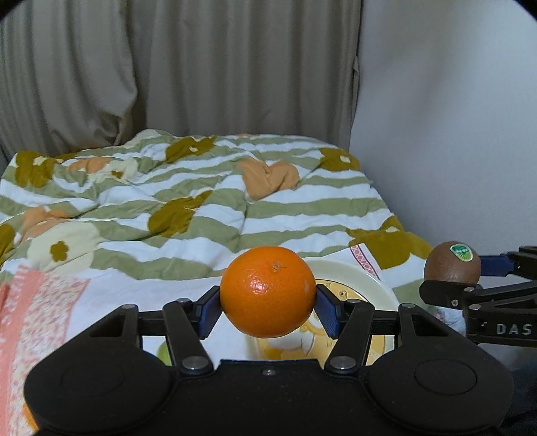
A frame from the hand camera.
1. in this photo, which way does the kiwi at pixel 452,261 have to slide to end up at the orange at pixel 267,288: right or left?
left
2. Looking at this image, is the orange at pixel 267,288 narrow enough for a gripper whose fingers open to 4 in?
Yes.
